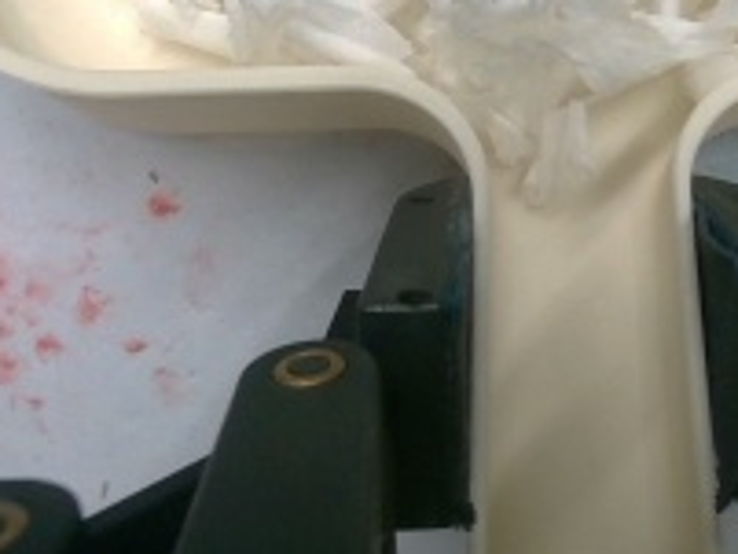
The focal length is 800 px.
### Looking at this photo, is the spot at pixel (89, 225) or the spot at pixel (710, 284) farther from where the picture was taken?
Farther: the spot at pixel (89, 225)

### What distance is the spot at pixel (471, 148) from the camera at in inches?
Maybe 3.7 inches.

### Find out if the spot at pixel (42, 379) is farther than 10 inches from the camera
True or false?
false

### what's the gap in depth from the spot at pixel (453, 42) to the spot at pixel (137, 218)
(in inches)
Estimated 1.1 inches.

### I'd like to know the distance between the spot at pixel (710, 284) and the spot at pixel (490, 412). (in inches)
They're about 1.2 inches apart.

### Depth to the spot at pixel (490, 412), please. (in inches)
Estimated at 3.7 inches.

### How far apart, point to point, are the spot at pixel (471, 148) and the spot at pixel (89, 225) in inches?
I get 2.5 inches.

